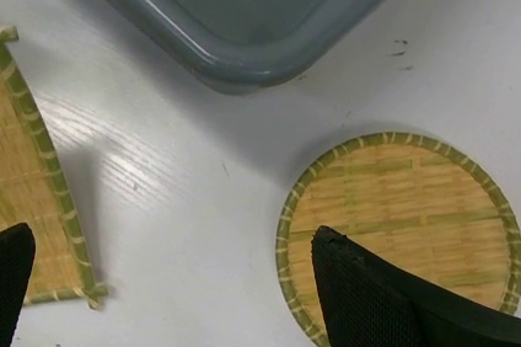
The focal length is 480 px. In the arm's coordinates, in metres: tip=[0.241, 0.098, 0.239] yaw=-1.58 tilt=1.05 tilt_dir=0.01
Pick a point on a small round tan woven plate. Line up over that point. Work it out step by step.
Small round tan woven plate: pixel (404, 195)
Where the gripper would land: (194, 250)
Error right in the image ≈ 0.157 m
Error up in the image ≈ 0.041 m
Image right, in the arm's axes = (cos(yaw), sin(yaw)) = (cos(-1.58), sin(-1.58)) = (-0.009, -1.000)
Image up, in the arm's axes = (-sin(yaw), cos(yaw)) = (1.000, -0.009)
Move = error right · image right + error up · image up = 0.157 · (-0.009, -1.000) + 0.041 · (1.000, -0.009) = (0.040, -0.157) m
Goal = tip + move = (0.241, 0.098) + (0.040, -0.157) = (0.281, -0.059) m
Distance to move = √(0.040² + (-0.157)²) = 0.162 m
Lined up before the move (within 0.02 m)? 0.162 ≥ 0.02, so no
